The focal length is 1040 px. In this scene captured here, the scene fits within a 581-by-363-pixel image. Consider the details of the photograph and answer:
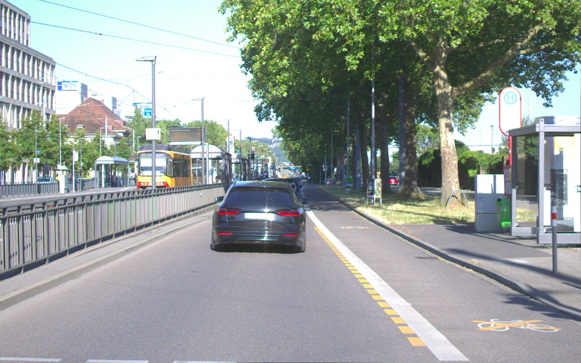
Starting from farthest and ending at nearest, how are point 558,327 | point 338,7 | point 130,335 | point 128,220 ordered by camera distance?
point 338,7, point 128,220, point 558,327, point 130,335

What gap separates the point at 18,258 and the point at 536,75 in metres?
42.8

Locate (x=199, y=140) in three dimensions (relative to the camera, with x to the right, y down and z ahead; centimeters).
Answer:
(-397, -164, 4628)

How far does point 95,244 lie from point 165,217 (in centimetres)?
913

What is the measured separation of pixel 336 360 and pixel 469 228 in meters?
19.5

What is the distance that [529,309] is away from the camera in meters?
12.4

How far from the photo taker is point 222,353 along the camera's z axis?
869 centimetres

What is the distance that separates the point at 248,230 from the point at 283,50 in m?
18.4

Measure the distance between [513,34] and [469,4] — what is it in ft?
52.1

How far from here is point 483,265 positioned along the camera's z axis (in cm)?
1750

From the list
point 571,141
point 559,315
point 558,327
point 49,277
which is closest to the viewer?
point 558,327

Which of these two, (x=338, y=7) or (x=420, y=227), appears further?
(x=338, y=7)

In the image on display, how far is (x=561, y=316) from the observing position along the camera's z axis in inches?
460

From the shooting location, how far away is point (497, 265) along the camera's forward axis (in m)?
17.3

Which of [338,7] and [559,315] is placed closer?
[559,315]

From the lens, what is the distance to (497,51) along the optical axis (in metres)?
43.6

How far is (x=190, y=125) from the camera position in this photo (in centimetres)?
4611

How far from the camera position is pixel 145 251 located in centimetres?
2001

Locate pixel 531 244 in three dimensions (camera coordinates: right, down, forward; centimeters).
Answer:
(496, 136, 2115)

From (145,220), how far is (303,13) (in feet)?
41.6

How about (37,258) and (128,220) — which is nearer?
(37,258)

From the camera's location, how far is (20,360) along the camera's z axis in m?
8.22

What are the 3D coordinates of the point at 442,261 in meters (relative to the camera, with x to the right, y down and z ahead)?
(2.89, 1.55, 19.40)
